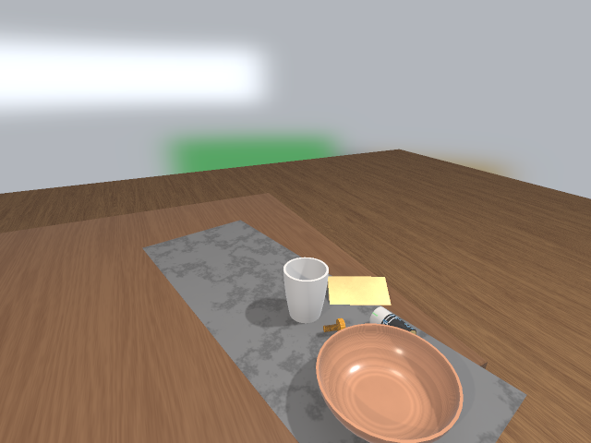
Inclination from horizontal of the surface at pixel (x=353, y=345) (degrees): 54°
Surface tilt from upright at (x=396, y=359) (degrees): 50°
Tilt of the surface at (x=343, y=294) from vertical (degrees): 67°
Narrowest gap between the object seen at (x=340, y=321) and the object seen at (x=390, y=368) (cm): 3.7cm
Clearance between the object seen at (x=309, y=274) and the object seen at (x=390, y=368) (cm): 7.1cm
